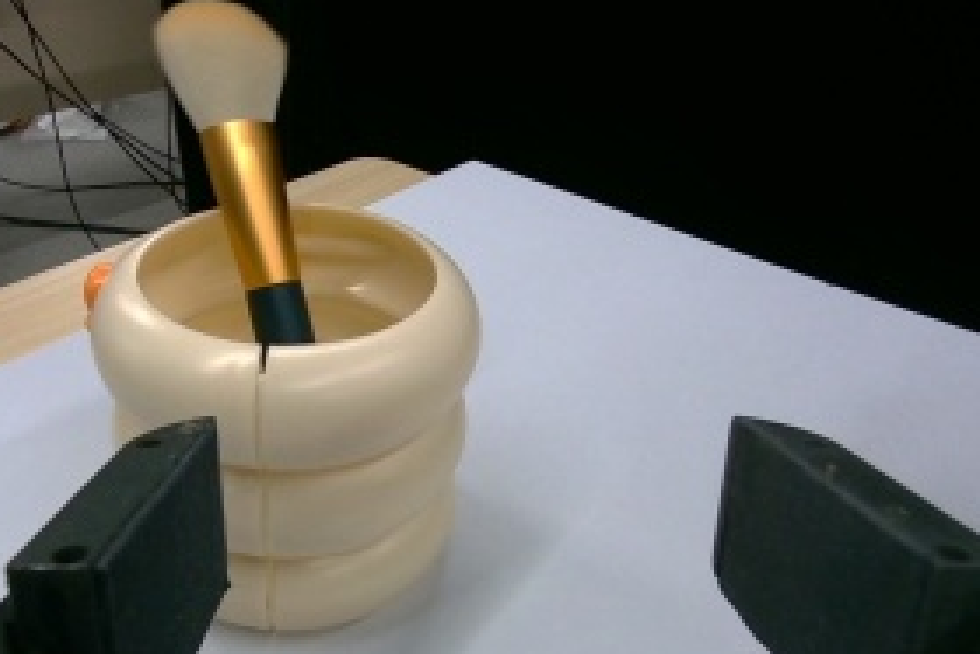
Q1. To bring the cup at pixel (337, 407) to the middle of the view, should the image content be dragged right or left?
A1. right

Q2. If someone viewed this photo upside down, would the gold ferrule at pixel (239, 141) look higher than the cup at pixel (337, 407) to them?
A2. no

